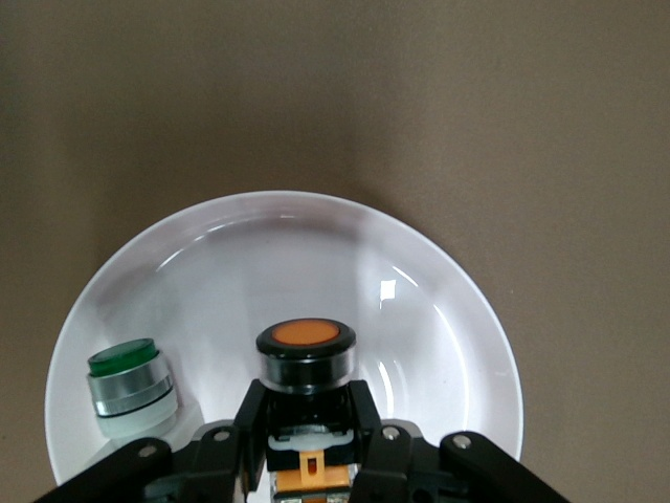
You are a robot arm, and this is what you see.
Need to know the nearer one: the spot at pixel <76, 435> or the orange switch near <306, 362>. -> The orange switch near <306, 362>.
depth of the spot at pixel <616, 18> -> 15.5 cm.
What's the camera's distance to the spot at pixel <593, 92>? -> 15.9 cm.
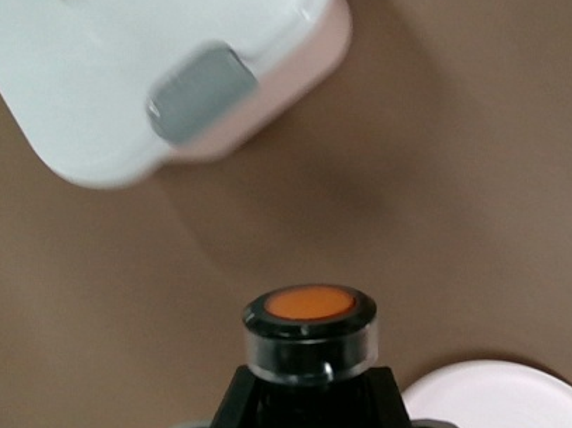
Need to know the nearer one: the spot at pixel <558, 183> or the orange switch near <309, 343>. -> The orange switch near <309, 343>.
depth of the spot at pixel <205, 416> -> 49.7 cm.
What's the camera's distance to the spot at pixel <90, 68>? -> 34.7 cm.
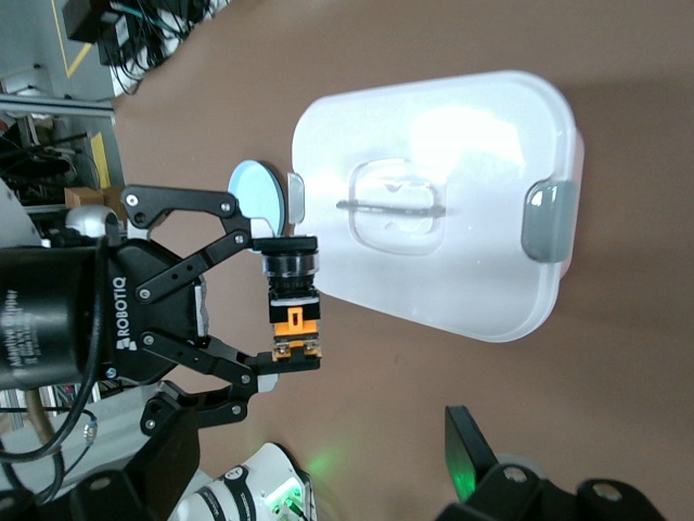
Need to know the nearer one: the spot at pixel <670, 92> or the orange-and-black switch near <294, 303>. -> The orange-and-black switch near <294, 303>.
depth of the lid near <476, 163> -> 36.4 cm.
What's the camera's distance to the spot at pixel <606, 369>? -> 46.0 cm.
